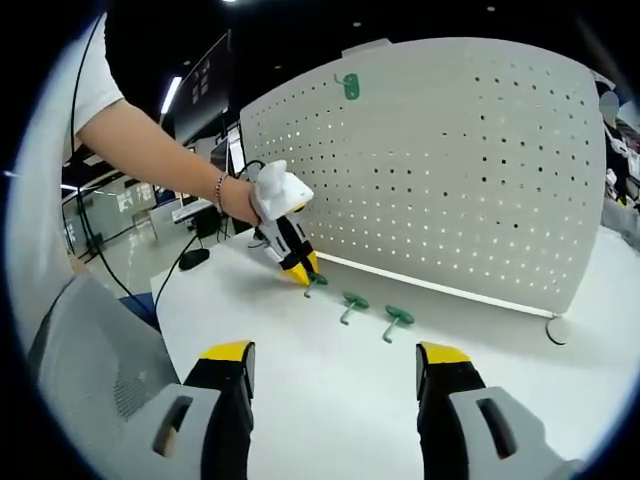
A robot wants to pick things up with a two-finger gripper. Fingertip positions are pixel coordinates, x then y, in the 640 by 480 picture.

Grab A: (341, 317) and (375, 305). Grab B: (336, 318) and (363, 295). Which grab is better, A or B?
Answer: B

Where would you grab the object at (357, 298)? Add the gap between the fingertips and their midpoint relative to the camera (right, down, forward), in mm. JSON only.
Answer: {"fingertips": [[330, 311], [370, 296]], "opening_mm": 66, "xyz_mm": [29, 86, 303]}

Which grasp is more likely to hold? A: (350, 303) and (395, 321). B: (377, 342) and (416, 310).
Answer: B

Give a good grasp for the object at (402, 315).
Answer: [[374, 310], [423, 329]]

